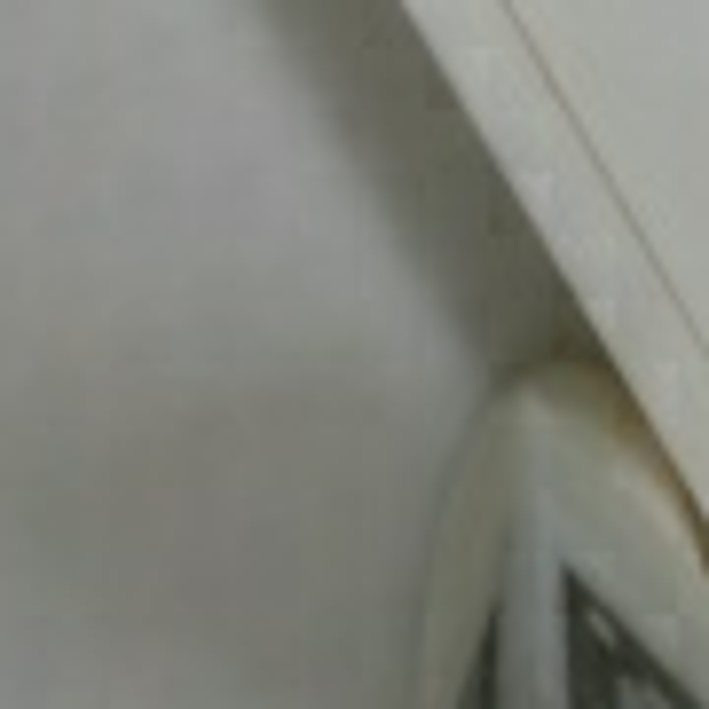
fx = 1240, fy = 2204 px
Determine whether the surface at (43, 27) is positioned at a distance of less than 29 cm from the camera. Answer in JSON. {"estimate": true}
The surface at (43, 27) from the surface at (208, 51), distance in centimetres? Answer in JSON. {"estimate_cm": 1.9}
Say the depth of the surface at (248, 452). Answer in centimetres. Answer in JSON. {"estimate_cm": 15.7}
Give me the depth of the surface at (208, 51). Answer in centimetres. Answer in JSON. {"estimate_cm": 15.2}
